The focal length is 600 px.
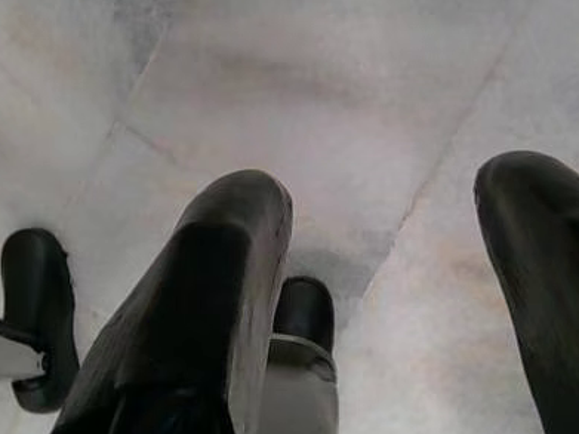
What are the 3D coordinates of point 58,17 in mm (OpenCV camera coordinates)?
(-247, -214, 642)

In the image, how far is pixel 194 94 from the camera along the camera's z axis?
634 millimetres

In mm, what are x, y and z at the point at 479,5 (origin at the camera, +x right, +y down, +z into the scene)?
(197, -219, 604)

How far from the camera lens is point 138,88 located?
2.097ft

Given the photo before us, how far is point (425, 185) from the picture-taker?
2.042ft

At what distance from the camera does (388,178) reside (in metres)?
0.625

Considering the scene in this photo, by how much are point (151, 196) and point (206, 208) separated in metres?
0.585

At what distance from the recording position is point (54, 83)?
64.8 cm

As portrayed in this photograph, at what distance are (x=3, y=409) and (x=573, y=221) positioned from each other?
72.6cm

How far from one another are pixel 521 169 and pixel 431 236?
0.548 metres

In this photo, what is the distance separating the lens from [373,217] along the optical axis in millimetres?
629

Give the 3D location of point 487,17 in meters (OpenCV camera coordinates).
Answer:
(0.206, -0.207, 0.604)

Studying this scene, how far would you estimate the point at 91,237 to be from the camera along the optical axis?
2.154 feet

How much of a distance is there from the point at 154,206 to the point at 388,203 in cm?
24.8

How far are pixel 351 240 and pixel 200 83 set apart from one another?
0.229 meters

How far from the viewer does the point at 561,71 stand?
1.978 ft

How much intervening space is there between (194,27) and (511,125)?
347 millimetres

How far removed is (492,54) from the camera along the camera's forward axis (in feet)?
1.990
